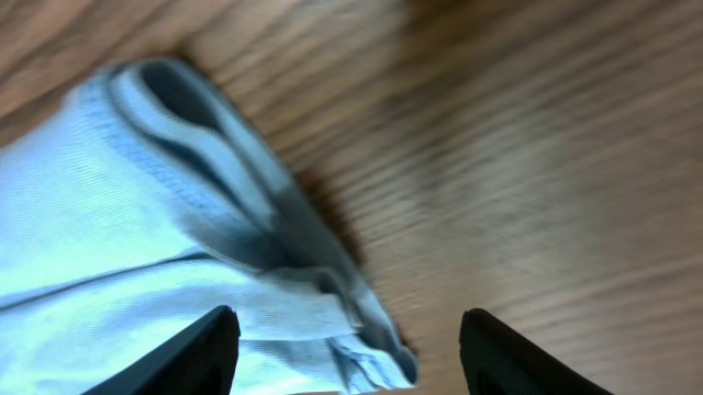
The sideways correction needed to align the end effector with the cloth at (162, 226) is 6 cm left.
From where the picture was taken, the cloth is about 12 cm away.
